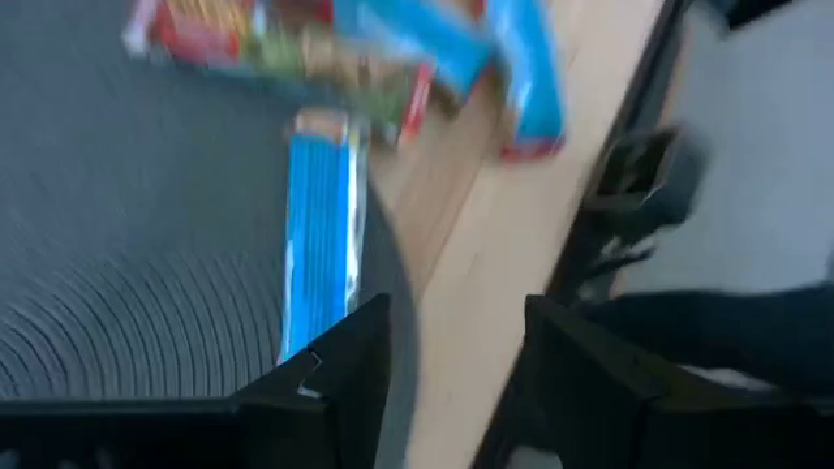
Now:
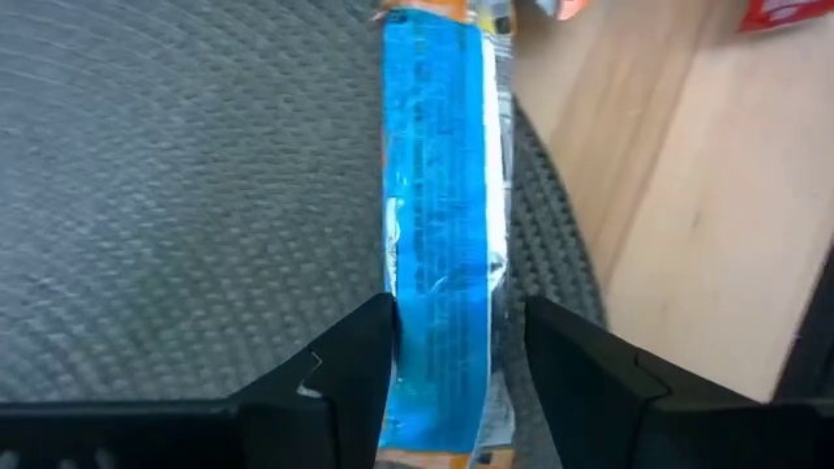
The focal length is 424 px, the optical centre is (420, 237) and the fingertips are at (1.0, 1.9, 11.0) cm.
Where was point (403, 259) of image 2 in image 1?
[296, 280]
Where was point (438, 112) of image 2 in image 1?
[319, 197]
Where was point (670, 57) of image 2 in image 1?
[464, 172]
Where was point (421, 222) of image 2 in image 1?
[308, 258]
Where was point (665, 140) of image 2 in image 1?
[459, 216]
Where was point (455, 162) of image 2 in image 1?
[329, 222]
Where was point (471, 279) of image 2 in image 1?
[335, 291]
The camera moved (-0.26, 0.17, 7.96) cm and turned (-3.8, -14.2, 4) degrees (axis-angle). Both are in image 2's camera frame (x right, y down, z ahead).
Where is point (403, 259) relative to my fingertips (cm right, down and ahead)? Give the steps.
Match in image 1: (296, 280)
Lens distortion: small
With the camera's turn undone = (296, 280) rotated by (3.8, 14.2, -4) degrees = (407, 255)
Shift in x = 407 - 403 = 4 px, too small to triangulate
Depth ~ 10.1 cm
Right of the camera = (x - centre x) * depth / focal length = (403 - 420) * 10.1 / 424 = -0.4 cm
Down from the camera = (y - centre y) * depth / focal length = (259 - 237) * 10.1 / 424 = 0.5 cm
From the fingertips = (right, down, depth) - fingertips = (-0.4, 0.5, 10.1) - (1.0, 1.9, 11.0) = (-1.4, -1.4, -0.9) cm
Would the fingertips close on that exact spot? maybe
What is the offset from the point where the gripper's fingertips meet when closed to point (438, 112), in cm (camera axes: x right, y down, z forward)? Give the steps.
Match in image 1: (319, 197)
Lens distortion: small
With the camera's turn undone = (319, 197) rotated by (3.8, 14.2, -4) degrees = (422, 173)
Shift in y = 173 - 112 = 61 px
Pixels from centre = 173 - 237 = -64 px
Depth = (focal length * move down - pixels from centre * move ahead) / shift = (424 * 0.17 - (-64) * 7.96) / 61 = (72.08 - (-509.44)) / 61 = 581.52 / 61 = 9.5 cm
Right of the camera = (x - centre x) * depth / focal length = (438 - 420) * 9.5 / 424 = 0.4 cm
Down from the camera = (y - centre y) * depth / focal length = (112 - 237) * 9.5 / 424 = -2.8 cm
From the fingertips = (right, down, depth) - fingertips = (0.4, -2.8, 9.5) - (1.0, 1.9, 11.0) = (-0.6, -4.7, -1.5) cm
Would the fingertips close on that exact spot? no
